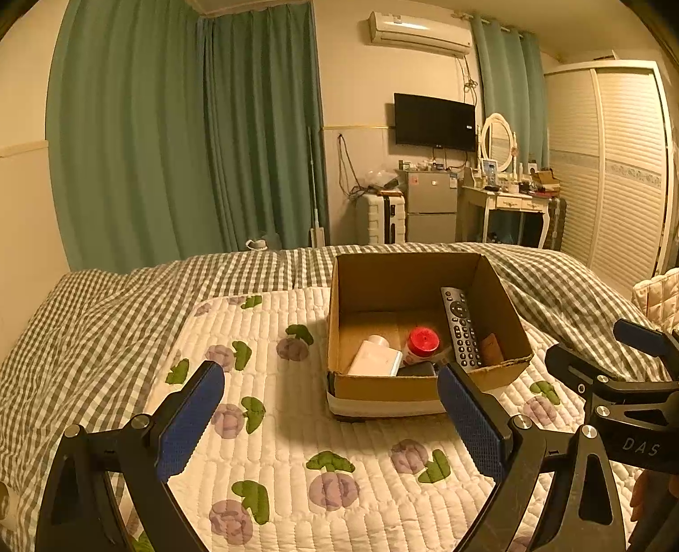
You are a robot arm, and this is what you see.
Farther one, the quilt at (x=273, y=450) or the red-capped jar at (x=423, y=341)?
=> The red-capped jar.
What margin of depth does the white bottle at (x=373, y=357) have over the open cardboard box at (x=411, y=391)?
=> 46 mm.
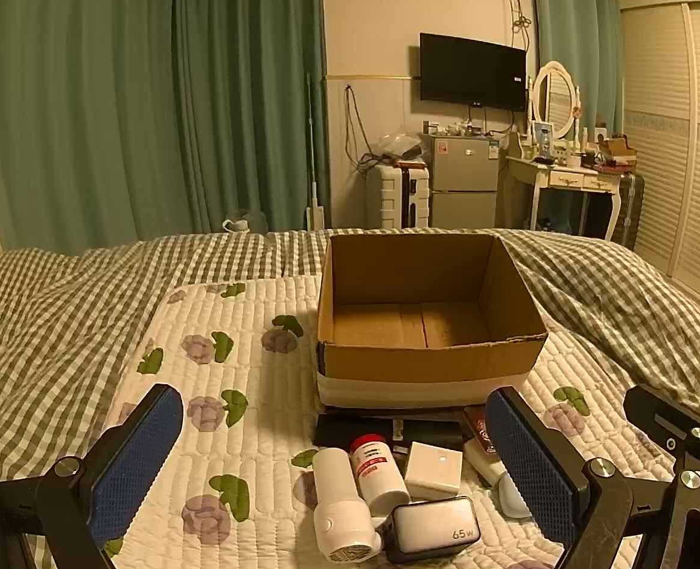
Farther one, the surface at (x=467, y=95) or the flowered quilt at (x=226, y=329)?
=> The surface at (x=467, y=95).
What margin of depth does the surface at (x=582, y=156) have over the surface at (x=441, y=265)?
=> 1497 mm.
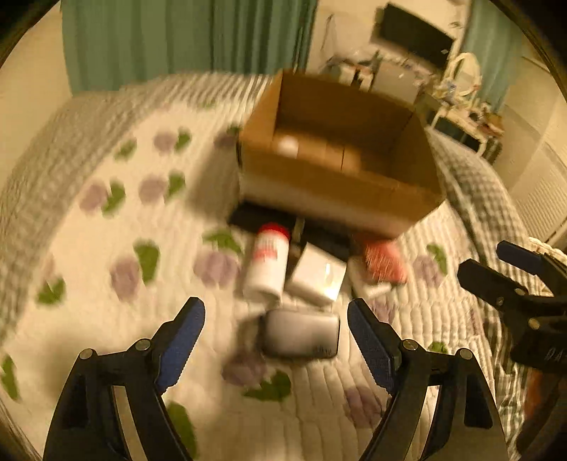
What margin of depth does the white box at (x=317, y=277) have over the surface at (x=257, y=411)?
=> 65 mm.
